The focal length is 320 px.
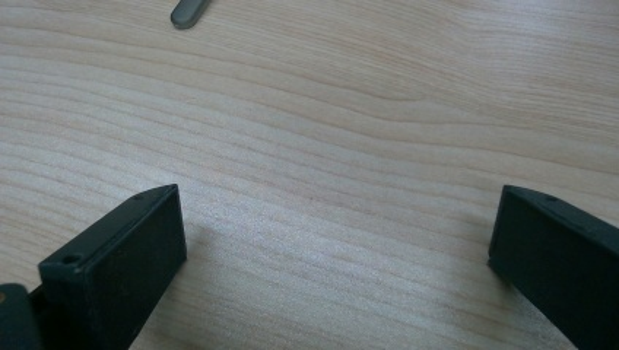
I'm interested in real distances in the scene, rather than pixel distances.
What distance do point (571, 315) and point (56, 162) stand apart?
6.00 inches

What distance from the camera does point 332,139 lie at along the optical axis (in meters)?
0.11

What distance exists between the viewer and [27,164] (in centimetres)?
11.0

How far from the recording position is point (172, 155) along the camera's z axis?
0.366 ft

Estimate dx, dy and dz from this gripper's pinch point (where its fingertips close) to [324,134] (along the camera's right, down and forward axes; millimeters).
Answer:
(-3, -21, 2)

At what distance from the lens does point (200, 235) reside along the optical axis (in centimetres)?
9.8

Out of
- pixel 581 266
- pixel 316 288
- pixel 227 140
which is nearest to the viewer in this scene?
pixel 581 266

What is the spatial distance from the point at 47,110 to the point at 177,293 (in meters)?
0.09

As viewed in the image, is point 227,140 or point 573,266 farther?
point 227,140

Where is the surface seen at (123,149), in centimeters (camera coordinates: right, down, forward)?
(-6.6, -0.9, 11.3)

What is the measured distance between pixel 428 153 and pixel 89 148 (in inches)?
4.75

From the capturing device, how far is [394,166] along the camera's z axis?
0.11 meters

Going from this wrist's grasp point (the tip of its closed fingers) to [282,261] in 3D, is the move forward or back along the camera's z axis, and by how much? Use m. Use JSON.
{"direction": "back", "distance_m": 0.018}

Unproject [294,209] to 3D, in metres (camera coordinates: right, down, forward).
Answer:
(-0.005, 0.011, 0.102)

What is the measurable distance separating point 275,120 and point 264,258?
51mm

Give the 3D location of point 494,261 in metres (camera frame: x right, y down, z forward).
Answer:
(0.055, 0.026, 0.093)

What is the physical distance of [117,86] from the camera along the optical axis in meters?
0.13

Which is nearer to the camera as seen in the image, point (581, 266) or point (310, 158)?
point (581, 266)

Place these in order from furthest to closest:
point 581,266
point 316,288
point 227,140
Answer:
point 227,140 → point 316,288 → point 581,266

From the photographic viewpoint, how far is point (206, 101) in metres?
0.12

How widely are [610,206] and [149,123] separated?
16.0 cm

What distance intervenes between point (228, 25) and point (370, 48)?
6.4 cm

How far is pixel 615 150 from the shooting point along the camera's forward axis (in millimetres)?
111

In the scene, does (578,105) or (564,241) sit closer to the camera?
(564,241)

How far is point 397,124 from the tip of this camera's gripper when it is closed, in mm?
35

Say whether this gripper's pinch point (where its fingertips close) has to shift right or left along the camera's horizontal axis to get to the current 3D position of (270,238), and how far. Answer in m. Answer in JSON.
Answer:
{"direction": "left", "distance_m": 0.021}

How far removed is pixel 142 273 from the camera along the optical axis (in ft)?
0.21
